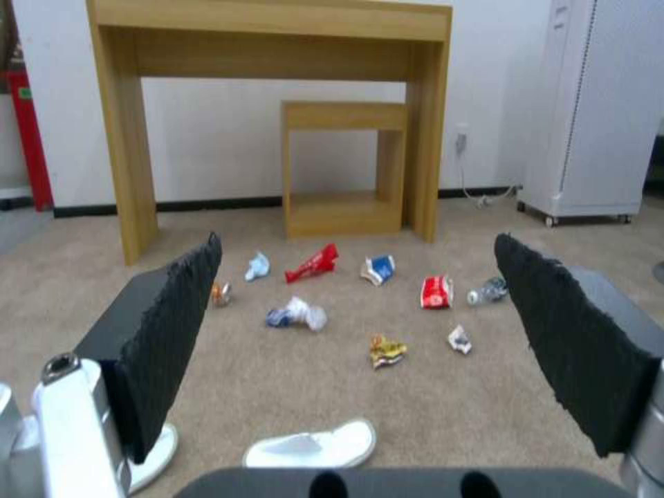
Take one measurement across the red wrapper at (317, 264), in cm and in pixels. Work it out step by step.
True size ≈ 20.7 cm
Edge pixels: (290, 283), (337, 252)
Size in pixels = √((337 - 290)² + (283 - 252)²) = 56 px
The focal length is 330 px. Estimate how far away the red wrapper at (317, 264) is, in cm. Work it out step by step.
Distance from the camera = focal length × true size / size in pixels = 330 × 20.7 / 56 = 122.0 cm
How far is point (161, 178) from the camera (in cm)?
187.3
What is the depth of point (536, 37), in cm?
208.4
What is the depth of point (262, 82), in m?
1.87
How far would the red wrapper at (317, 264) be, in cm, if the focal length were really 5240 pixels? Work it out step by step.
Distance from the camera = focal length × true size / size in pixels = 5240 × 20.7 / 56 = 1936.9 cm
